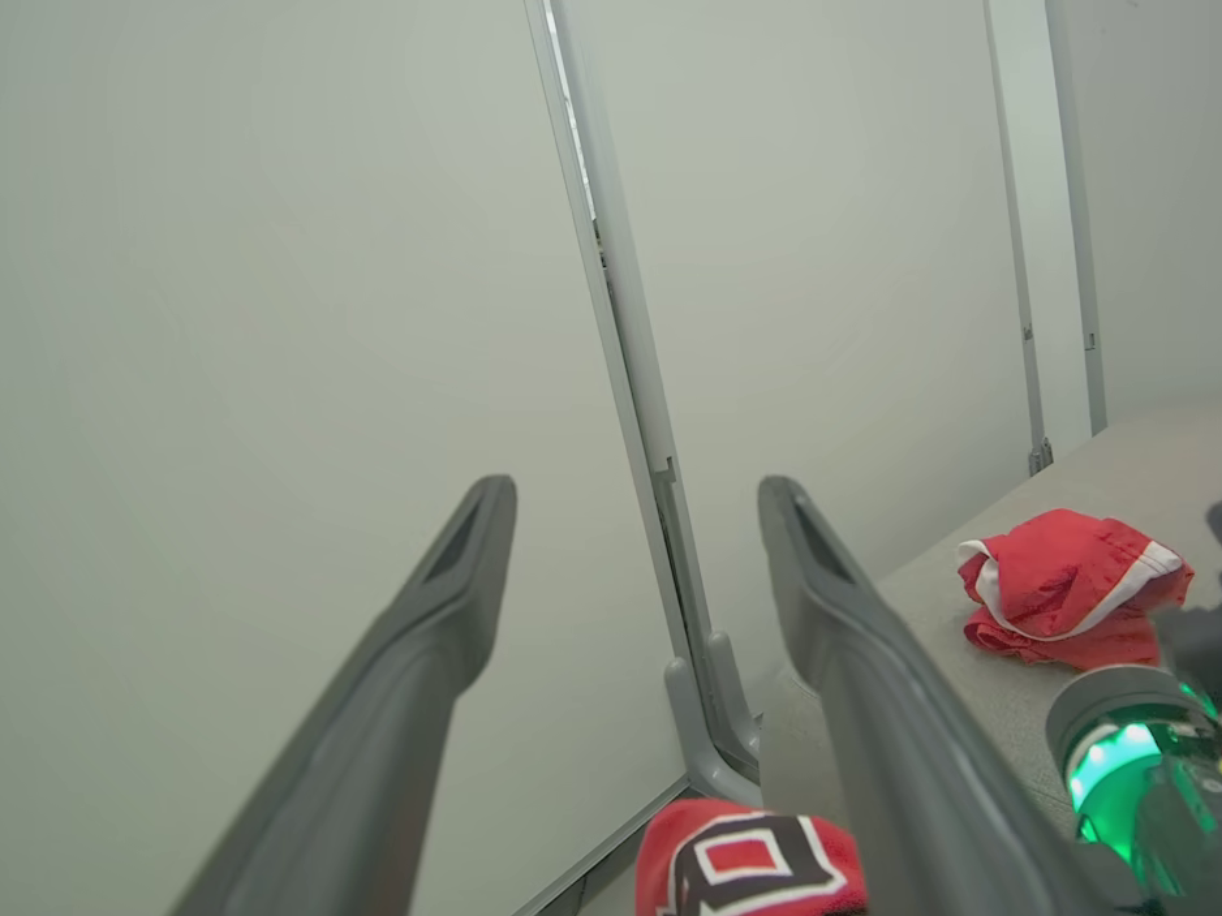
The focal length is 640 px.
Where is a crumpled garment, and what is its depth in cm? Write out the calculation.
Pixel: (1067, 585)
Edges: (1063, 664), (1082, 514)
Apparent size = √((1082 − 1063)² + (664 − 514)²) = 151 px
Actual size ≈ 11.1 cm
Distance = focal length × actual size ÷ apparent size = 640 × 11.1 ÷ 151 = 47.0 cm
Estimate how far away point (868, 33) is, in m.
1.038
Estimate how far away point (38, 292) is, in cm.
45.3
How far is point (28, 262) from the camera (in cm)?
44.9
